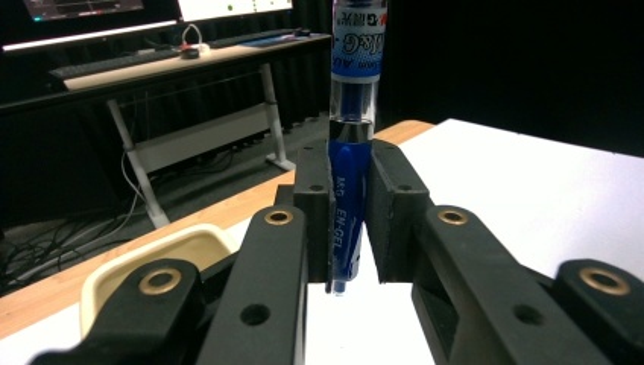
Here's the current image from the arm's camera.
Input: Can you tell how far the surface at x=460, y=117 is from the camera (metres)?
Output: About 1.33 metres.
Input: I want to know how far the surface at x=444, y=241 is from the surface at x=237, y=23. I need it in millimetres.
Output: About 1901 millimetres.
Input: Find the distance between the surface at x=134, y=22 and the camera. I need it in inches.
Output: About 52 inches.
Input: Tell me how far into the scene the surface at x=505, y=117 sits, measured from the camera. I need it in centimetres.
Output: About 116 centimetres.
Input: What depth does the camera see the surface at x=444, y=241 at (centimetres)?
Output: About 7 centimetres.
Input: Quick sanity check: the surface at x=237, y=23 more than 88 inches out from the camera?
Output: No.
